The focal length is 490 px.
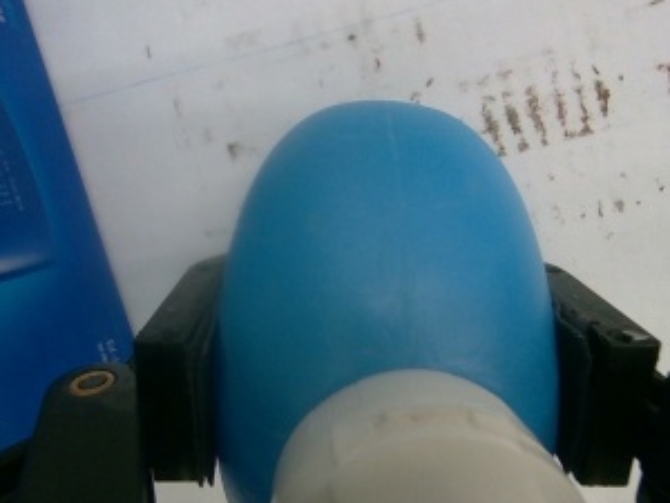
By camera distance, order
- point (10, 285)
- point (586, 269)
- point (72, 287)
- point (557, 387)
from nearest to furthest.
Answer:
point (557, 387) → point (10, 285) → point (72, 287) → point (586, 269)

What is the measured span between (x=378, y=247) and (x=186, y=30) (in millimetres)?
193

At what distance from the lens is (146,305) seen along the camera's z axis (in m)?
0.24

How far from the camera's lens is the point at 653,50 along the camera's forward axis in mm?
236

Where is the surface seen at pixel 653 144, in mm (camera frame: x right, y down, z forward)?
(159, -54, 244)

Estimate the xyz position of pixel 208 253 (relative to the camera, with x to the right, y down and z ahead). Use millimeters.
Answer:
(-63, 1, 241)

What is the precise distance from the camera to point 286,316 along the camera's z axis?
0.07 meters

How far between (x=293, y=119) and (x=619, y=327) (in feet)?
0.60

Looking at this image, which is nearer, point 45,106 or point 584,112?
point 45,106

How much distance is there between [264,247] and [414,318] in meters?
0.03

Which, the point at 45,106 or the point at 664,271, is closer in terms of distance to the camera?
the point at 45,106

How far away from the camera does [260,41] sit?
22.4 cm

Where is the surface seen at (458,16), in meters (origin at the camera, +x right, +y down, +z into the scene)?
(0.058, -0.110, 0.228)

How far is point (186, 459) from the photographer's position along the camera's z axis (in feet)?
0.24

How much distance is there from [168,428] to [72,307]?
0.15m

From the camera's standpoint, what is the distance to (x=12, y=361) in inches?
6.01

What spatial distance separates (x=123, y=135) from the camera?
22.8 cm

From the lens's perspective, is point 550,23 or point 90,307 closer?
point 90,307

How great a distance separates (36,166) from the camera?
0.628 feet

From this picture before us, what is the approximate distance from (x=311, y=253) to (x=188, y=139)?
0.18 m

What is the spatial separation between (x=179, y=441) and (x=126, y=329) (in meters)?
0.19

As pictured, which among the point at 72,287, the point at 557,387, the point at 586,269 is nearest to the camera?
the point at 557,387

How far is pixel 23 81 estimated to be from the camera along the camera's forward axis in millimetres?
196
